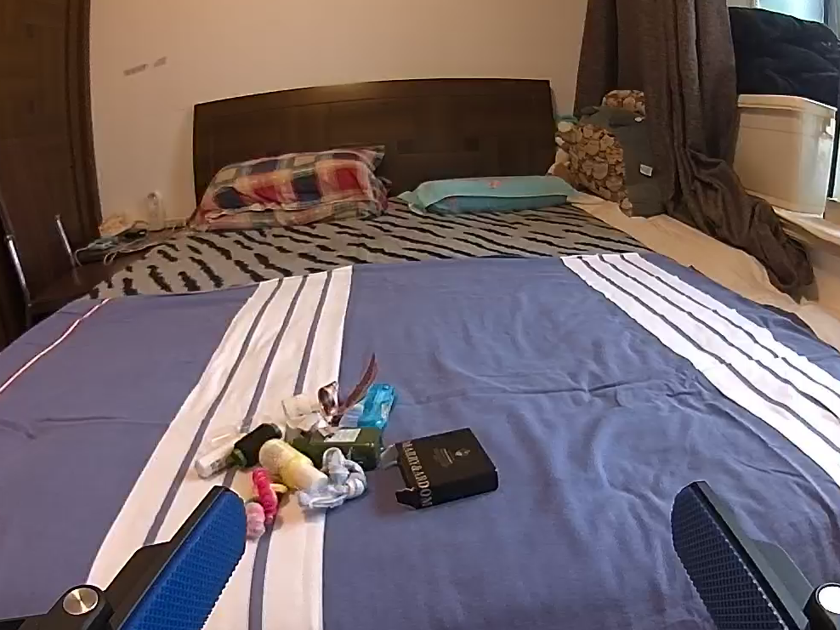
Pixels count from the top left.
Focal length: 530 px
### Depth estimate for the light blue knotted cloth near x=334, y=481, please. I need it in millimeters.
418mm

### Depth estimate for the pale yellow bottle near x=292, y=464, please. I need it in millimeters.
427mm

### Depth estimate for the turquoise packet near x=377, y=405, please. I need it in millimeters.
534mm

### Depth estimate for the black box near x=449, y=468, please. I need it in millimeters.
421mm

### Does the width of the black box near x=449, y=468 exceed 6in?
no

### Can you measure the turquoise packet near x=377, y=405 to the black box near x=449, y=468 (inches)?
5.6in

